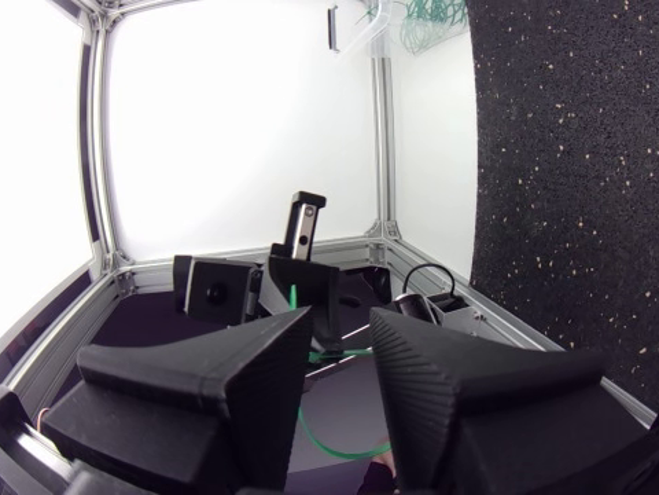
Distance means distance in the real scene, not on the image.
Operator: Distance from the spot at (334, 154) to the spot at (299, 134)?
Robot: 4.1 inches.
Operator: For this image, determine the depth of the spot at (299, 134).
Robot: 29.1 inches.
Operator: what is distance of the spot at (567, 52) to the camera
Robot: 8.7 inches.
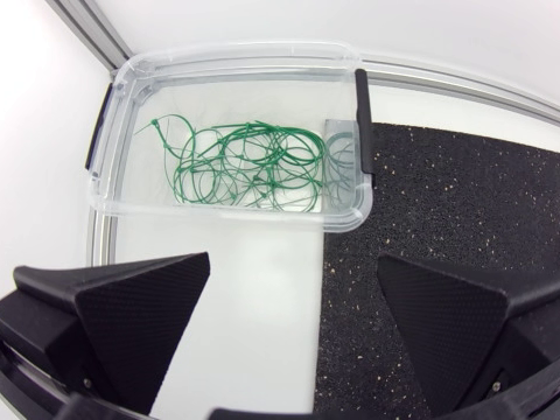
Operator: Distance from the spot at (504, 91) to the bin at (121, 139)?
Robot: 29.8 inches.
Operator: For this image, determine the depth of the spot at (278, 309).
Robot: 14.4 inches.
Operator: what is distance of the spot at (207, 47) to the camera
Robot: 9.7 inches.
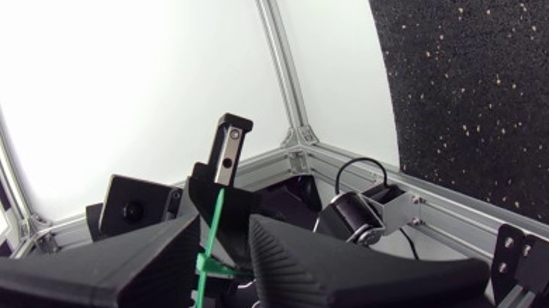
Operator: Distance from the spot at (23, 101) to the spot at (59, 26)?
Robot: 8.2 inches.
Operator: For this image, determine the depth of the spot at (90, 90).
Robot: 25.7 inches.
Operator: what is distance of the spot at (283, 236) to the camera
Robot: 3.1 inches.
